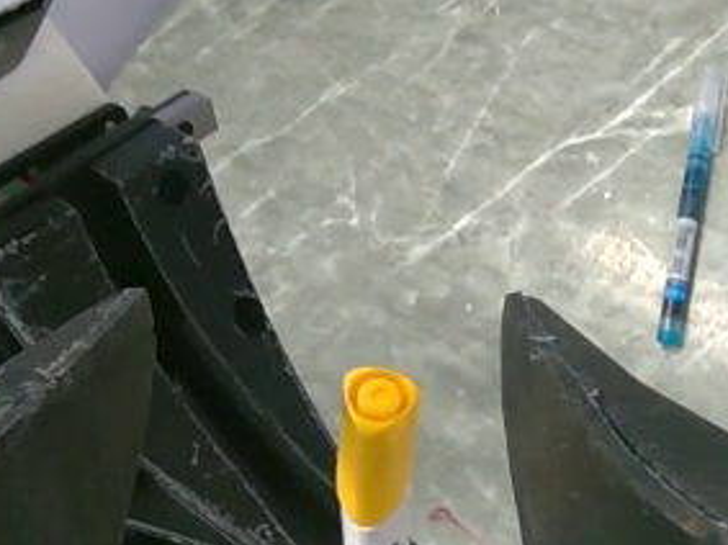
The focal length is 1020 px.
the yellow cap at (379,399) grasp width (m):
0.012
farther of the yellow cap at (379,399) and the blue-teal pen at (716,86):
blue-teal pen
